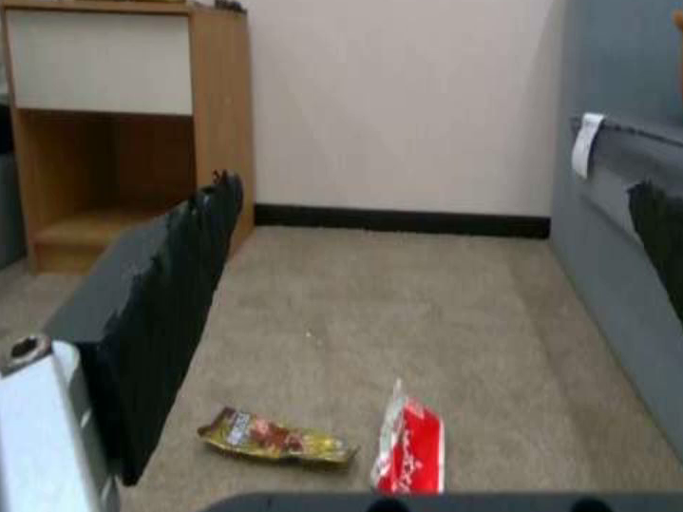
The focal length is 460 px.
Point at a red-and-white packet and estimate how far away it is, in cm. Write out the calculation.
Location: (409, 444)
Endpoints: (379, 436), (444, 436)
Span in pixels = 444 - 379 = 65 px
Real span: about 9.1 cm
Depth = focal length * real span / span in pixels = 460 * 9.1 / 65 = 64.4 cm
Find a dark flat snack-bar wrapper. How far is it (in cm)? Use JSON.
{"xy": [275, 435], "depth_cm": 62.6}
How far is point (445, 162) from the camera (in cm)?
127.7
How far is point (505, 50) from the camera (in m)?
1.221
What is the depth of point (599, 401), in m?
0.722
